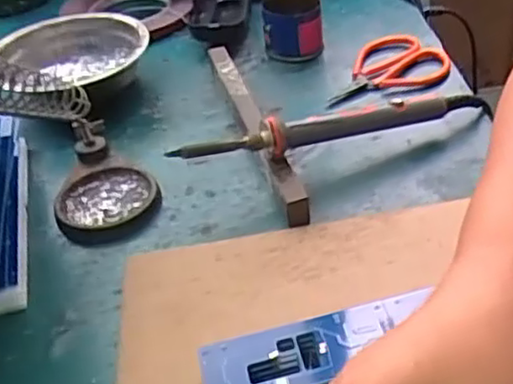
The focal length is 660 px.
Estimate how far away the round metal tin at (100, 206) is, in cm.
44.9
